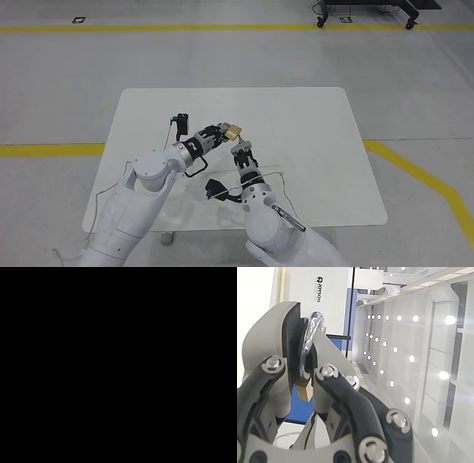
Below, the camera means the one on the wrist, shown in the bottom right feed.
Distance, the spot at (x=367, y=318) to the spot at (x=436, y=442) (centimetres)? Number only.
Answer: 502.6
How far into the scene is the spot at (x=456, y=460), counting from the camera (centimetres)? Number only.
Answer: 590.9
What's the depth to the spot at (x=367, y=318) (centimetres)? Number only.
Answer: 894.2
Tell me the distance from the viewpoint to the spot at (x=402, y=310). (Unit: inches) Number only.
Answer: 317.8
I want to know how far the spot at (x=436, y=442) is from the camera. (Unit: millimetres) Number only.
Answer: 6553
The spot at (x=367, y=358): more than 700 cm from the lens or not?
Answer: Yes.
